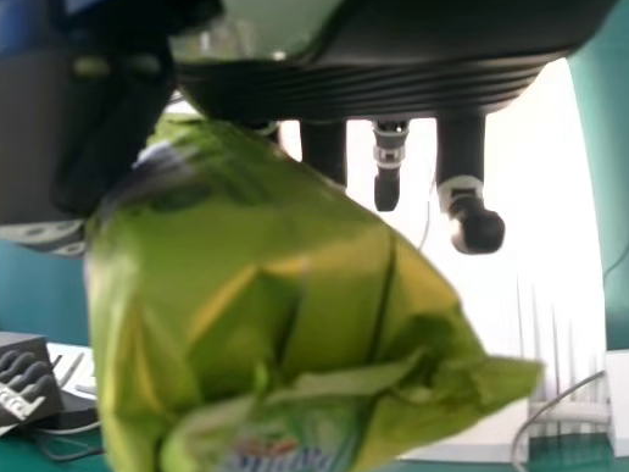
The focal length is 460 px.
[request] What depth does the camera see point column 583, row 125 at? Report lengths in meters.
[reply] 0.490 m
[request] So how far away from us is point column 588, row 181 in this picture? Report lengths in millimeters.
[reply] 486 mm
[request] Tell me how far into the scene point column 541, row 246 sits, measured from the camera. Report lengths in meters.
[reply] 0.510 m
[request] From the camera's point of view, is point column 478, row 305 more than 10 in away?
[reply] Yes
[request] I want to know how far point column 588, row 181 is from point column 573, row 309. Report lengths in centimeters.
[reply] 15.4 cm
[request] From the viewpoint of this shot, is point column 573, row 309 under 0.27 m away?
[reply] No
